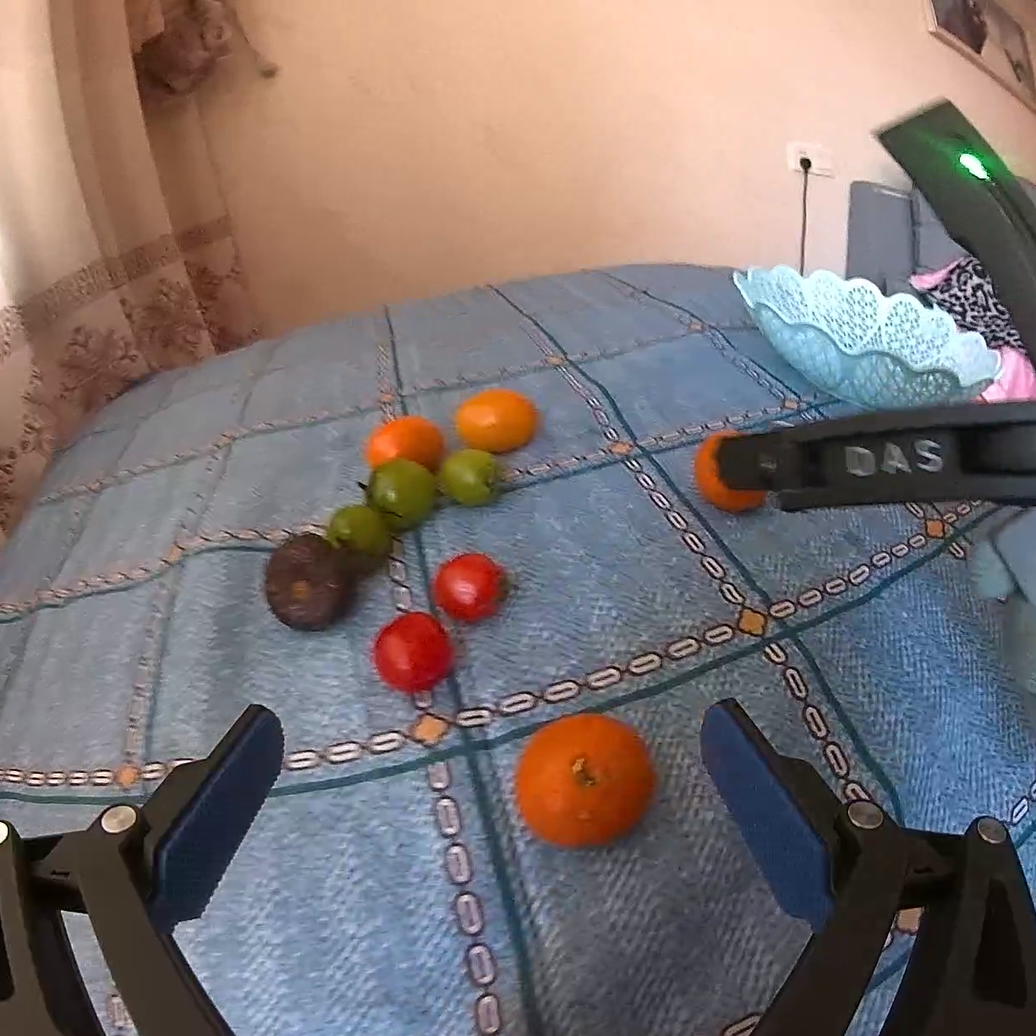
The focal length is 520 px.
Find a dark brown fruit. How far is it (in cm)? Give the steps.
Location: (311, 578)
Edges: (280, 545), (335, 620)
Apparent size = √((335 − 280)² + (620 − 545)²) = 93 px
True size ≈ 3.7 cm
Depth = focal length × true size ÷ apparent size = 520 × 3.7 ÷ 93 = 20.7 cm
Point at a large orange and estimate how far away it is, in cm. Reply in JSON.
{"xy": [583, 773], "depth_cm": 12.2}
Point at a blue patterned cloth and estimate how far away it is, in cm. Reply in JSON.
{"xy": [386, 937], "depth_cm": 11.9}
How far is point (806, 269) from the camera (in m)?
1.161
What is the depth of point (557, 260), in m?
1.108
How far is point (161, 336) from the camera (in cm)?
67.3
